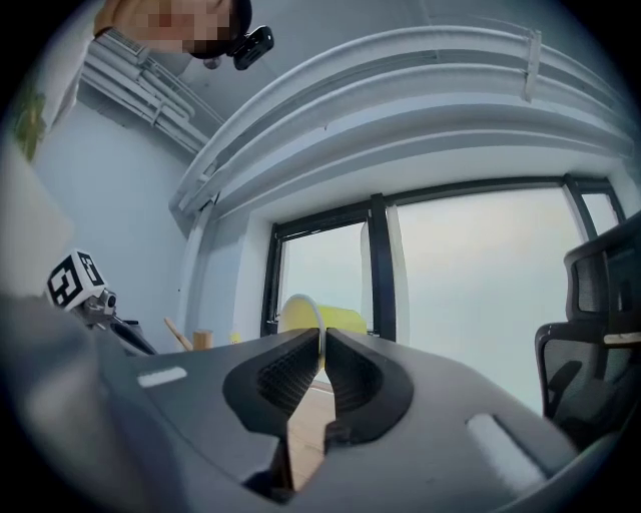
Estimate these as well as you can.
distance from camera to pixel <197, 226>: 49.6 in
pixel <258, 301> or pixel <209, 174> farther away: pixel <209, 174>
farther from camera (pixel <252, 338> vs pixel <201, 290>): pixel <201, 290>
pixel <311, 268> camera range: 44.4 in
pixel <248, 234> depth from viewpoint: 43.6 in
spatial distance pixel <311, 268> to pixel <252, 338>: 27.4 in
measured distance pixel <201, 290> to pixel <258, 301>: 30.1 in
